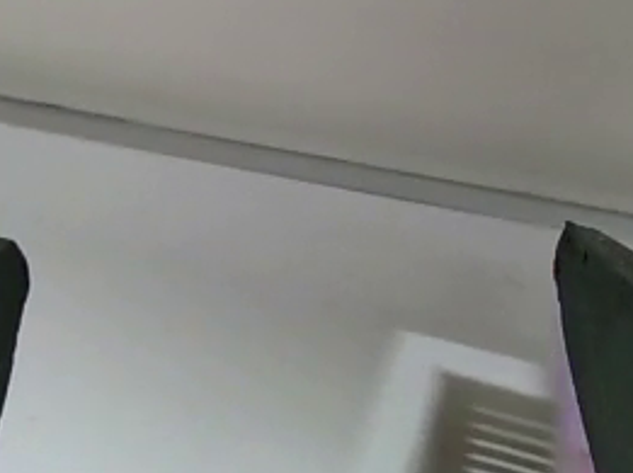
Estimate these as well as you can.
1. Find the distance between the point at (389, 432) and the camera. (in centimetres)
29.2 cm
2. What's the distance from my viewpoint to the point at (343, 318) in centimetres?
46.6 cm
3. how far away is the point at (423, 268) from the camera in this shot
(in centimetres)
47.9 cm
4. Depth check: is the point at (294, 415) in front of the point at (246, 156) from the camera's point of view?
yes
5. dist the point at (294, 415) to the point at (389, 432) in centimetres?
15.2 cm
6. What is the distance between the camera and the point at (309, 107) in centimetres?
51.0 cm
